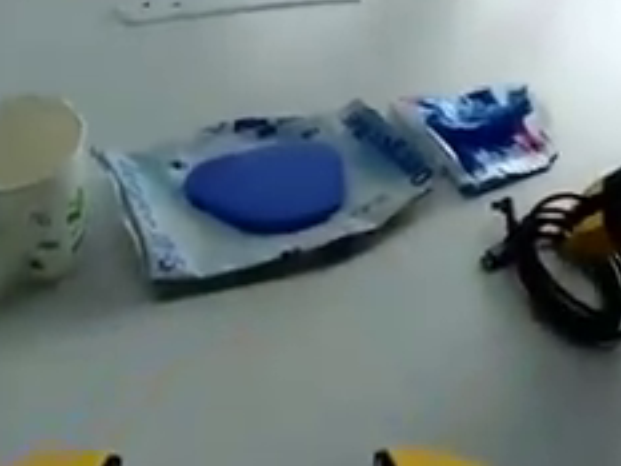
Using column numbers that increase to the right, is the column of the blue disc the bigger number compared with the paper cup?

Yes.

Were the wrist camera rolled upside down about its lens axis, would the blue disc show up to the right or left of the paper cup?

Left.

